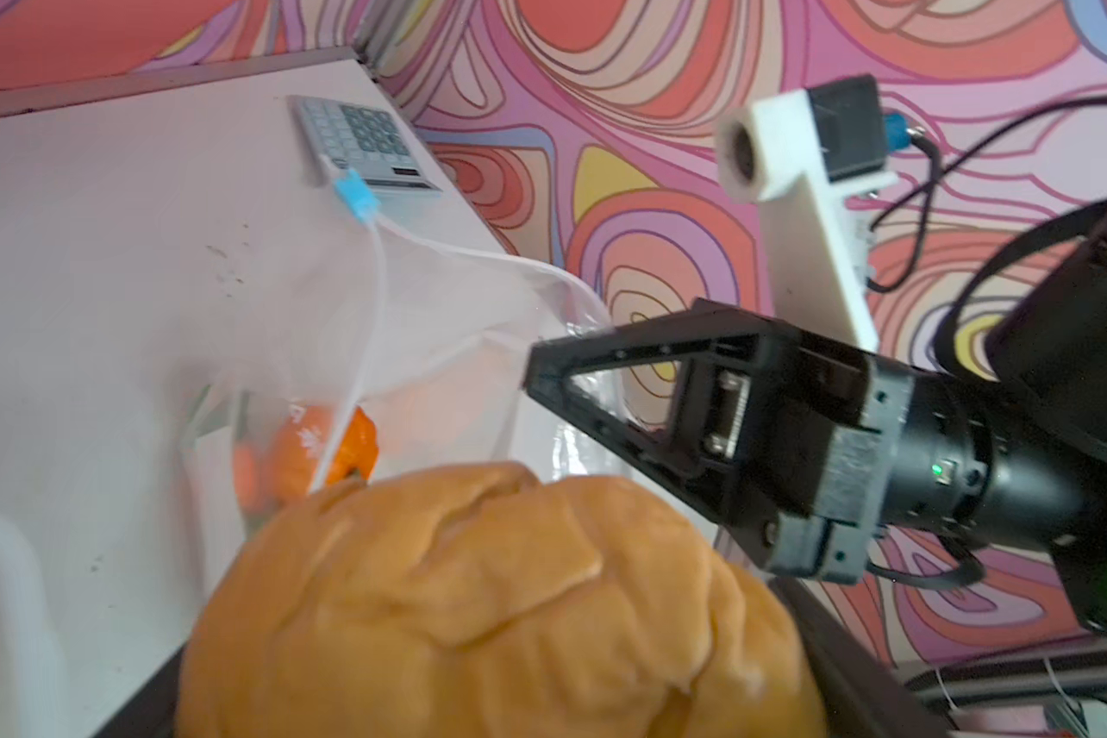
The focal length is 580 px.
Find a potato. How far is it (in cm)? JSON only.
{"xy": [490, 637], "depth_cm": 6.1}
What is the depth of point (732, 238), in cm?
63.2
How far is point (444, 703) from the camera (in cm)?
5.8
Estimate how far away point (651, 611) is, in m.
0.062
